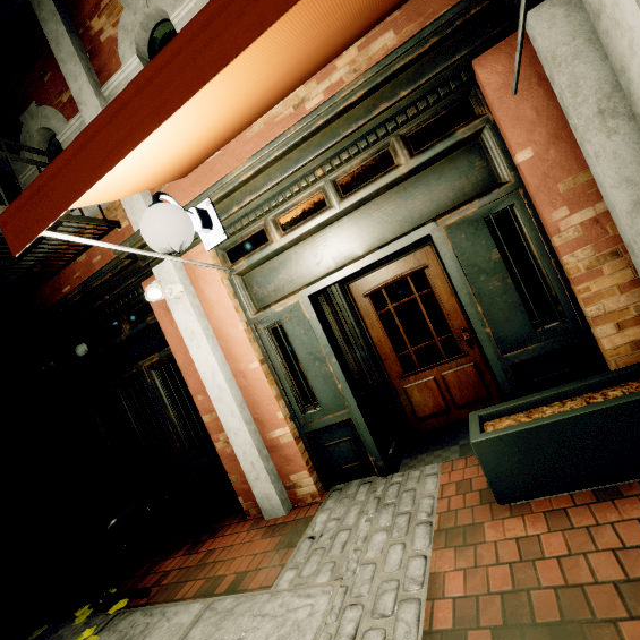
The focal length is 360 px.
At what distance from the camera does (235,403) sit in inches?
155

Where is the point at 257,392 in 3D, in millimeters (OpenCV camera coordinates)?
(-689, 809, 4005)

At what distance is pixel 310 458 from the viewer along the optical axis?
13.2 feet

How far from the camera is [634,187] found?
96.9 inches

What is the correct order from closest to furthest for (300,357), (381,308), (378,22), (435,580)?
(435,580) < (378,22) < (300,357) < (381,308)

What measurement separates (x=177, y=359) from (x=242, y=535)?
211 centimetres

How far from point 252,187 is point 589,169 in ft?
9.29

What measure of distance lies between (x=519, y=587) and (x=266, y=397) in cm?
272

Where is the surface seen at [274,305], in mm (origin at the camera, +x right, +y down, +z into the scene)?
(-488, -152, 3926)

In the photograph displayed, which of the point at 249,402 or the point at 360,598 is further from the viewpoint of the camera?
the point at 249,402

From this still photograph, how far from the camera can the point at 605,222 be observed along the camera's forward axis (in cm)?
267

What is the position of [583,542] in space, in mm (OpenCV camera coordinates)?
(1465, 1235, 1964)

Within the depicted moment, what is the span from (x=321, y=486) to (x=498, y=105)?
13.0 feet

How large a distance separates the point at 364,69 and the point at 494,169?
1.40 metres

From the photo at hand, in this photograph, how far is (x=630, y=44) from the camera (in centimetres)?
219

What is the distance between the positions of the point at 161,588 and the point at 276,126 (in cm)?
467

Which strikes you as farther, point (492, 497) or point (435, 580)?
point (492, 497)

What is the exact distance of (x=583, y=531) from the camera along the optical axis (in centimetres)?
203

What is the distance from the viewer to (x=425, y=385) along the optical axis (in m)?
4.58

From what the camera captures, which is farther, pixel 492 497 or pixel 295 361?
pixel 295 361

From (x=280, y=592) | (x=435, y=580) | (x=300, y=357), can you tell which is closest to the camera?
(x=435, y=580)

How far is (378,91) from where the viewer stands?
3.08 metres

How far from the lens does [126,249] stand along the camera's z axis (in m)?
2.84
